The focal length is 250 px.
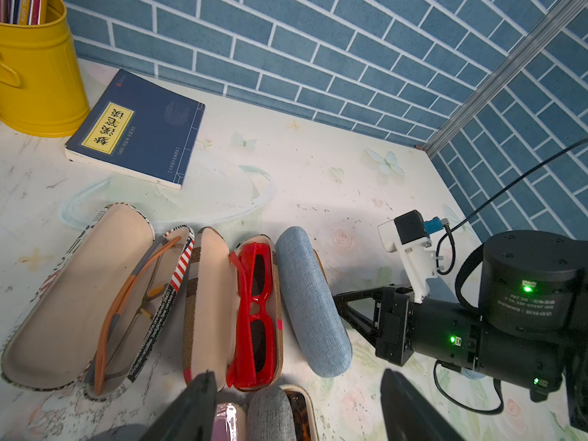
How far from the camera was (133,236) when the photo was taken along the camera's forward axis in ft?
0.888

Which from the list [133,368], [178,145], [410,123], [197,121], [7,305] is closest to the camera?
[133,368]

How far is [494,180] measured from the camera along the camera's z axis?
654mm

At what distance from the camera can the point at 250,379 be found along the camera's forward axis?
0.220 m

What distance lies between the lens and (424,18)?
19.89 inches

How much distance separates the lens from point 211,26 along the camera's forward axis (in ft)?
1.448

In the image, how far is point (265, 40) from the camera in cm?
47.5

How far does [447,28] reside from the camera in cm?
52.8

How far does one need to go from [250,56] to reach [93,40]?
0.251 m

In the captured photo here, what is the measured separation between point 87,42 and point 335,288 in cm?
54.3

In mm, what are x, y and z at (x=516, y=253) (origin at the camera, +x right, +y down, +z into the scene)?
(161, 23, 175)

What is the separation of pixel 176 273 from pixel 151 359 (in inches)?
3.22

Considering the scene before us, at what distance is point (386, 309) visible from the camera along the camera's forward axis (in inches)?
9.50

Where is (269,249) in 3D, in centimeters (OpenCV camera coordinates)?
(-3.0, 3.4, 29.6)

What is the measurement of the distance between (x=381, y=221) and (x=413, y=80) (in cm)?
35.4

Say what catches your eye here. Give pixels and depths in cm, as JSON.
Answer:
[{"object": "tartan case", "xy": [205, 298], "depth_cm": 23.9}]

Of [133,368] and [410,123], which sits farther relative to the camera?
[410,123]

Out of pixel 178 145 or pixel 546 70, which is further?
pixel 546 70
